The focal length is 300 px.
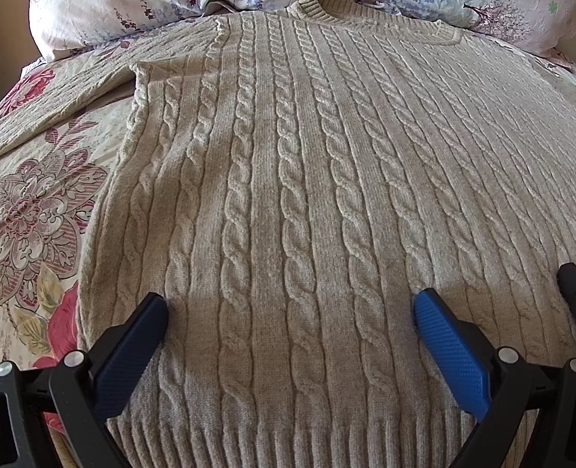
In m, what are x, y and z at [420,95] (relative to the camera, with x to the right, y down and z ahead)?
(0.101, -0.103, 0.188)

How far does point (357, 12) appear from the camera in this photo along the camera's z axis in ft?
0.97

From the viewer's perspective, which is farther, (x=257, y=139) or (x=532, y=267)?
(x=257, y=139)

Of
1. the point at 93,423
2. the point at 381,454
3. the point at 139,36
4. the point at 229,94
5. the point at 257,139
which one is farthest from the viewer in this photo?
the point at 139,36

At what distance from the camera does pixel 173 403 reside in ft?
0.29

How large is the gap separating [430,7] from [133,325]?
0.47 metres

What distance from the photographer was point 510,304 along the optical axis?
102 mm

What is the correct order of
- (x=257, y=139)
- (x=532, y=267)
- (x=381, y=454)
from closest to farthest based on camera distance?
(x=381, y=454), (x=532, y=267), (x=257, y=139)

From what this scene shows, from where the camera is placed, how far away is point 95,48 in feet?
1.02

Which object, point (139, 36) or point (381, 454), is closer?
point (381, 454)

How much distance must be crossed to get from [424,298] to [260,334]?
62 millimetres

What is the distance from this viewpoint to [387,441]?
0.08 m

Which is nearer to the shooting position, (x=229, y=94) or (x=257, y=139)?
(x=257, y=139)

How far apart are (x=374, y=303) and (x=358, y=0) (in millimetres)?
397

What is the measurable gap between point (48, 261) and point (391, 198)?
0.19 meters

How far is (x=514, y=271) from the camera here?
110 mm

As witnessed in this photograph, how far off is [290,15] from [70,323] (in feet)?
1.22

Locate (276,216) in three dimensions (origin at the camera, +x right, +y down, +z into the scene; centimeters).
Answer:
(-0.5, -0.8, 12.9)

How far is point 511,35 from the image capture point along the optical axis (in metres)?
0.29

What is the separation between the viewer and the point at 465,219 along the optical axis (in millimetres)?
127

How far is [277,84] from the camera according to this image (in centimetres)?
18.9

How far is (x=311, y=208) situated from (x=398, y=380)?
0.08m

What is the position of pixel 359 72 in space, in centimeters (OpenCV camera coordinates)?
(5.7, -12.8, 20.4)
